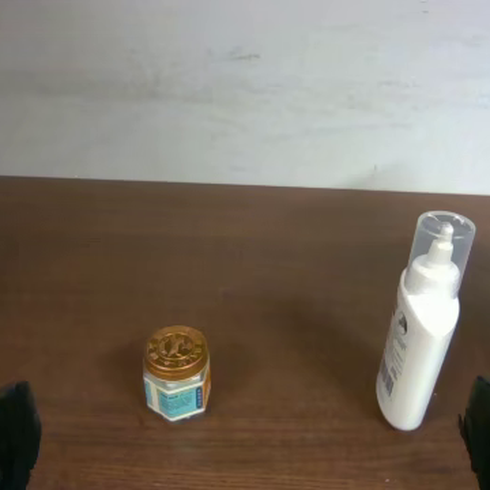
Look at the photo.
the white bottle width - 3.4 cm
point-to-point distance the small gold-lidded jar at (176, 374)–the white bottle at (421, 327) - 14.3 cm
